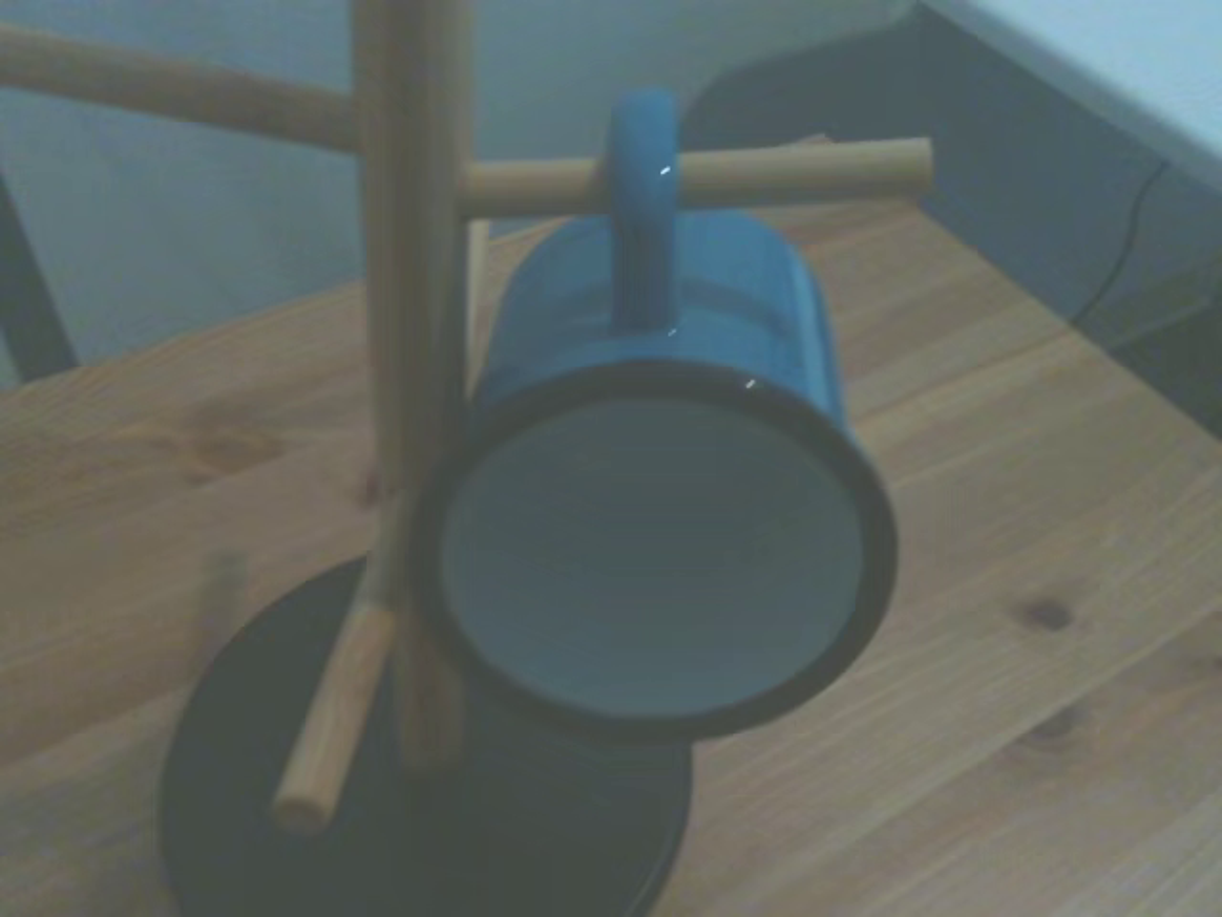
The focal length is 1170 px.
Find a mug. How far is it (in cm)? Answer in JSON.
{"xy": [655, 524], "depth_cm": 23.3}
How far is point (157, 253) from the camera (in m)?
0.82
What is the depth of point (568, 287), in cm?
23.8
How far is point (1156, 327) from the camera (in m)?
1.64
